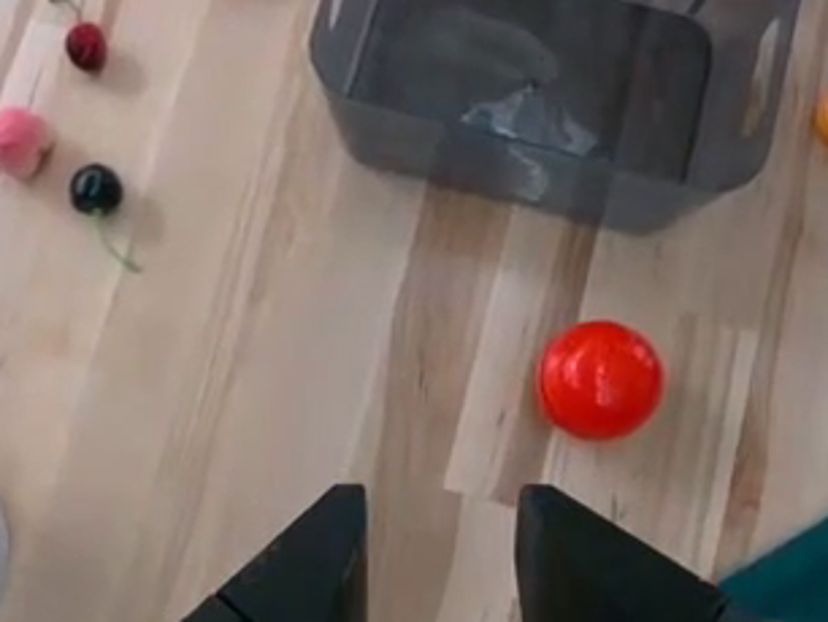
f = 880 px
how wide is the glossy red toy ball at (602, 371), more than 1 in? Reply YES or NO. YES.
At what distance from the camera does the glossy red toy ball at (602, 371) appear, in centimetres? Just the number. 38.7
